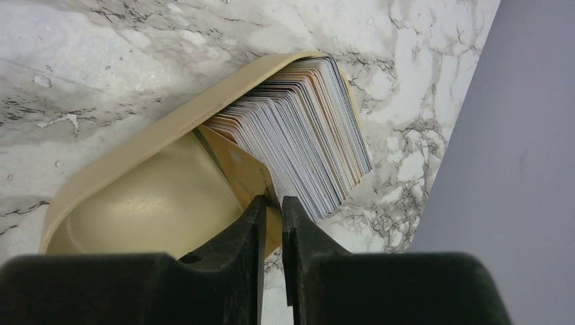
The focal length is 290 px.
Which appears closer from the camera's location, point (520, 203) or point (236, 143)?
point (236, 143)

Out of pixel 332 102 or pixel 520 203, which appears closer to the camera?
pixel 332 102

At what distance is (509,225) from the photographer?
1.181 ft

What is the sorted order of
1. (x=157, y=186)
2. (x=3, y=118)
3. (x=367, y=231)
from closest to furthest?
(x=3, y=118), (x=157, y=186), (x=367, y=231)

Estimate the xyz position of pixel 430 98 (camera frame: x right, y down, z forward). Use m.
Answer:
(0.163, -0.077, 0.338)

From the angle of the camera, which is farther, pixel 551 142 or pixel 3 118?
pixel 551 142

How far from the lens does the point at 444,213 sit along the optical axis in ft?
1.368

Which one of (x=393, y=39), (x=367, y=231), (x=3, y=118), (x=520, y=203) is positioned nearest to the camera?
(x=3, y=118)

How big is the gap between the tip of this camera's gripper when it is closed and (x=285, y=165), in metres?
0.019

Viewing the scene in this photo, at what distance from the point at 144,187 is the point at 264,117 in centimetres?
8.5

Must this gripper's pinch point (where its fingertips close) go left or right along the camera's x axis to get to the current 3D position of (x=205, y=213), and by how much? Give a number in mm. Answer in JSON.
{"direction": "left", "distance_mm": 49}

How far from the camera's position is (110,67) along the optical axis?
146 mm

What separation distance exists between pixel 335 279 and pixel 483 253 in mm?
434

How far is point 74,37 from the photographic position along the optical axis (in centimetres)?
13.4

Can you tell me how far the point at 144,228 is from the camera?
0.173m

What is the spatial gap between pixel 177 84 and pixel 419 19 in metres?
0.246

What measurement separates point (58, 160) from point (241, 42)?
0.390 ft

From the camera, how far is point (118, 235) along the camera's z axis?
0.165 m

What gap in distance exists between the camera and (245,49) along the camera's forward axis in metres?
0.186

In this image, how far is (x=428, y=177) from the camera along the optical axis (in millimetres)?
389

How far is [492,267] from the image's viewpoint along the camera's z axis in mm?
366

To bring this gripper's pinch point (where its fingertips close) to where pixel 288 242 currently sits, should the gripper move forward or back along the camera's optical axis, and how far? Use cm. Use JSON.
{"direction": "back", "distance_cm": 5.9}

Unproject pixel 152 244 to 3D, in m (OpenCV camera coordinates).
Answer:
(-0.084, 0.049, 0.179)

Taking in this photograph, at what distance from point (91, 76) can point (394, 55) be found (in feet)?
0.808

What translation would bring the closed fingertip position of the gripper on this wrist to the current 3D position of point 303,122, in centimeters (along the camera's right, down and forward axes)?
(1.4, -4.0, 0.3)

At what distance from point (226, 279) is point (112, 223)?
0.487 ft

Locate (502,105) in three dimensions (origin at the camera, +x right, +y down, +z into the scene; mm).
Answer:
(281, -79, 385)
